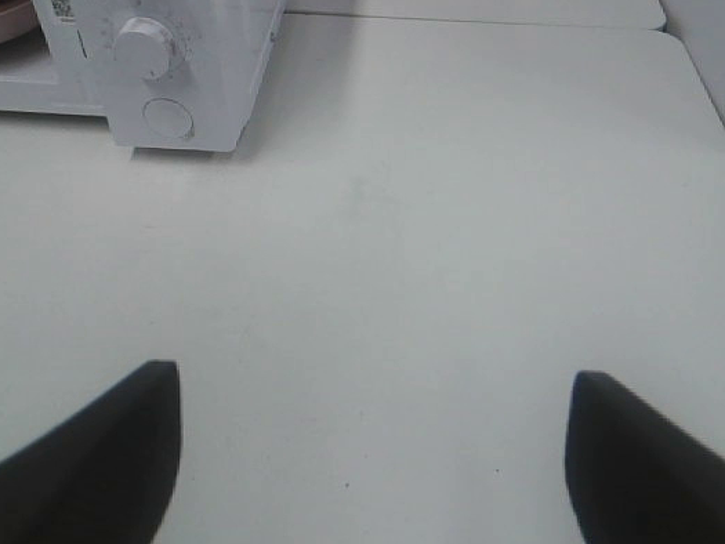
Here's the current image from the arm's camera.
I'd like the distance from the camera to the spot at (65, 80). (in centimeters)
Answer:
49.2 cm
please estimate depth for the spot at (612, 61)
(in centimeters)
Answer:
63.3 cm
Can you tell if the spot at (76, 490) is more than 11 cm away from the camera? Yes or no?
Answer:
no
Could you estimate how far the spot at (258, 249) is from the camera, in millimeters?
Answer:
480 mm
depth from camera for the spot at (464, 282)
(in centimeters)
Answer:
45.9 cm
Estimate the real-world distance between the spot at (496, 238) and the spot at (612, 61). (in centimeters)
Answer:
26.6 cm
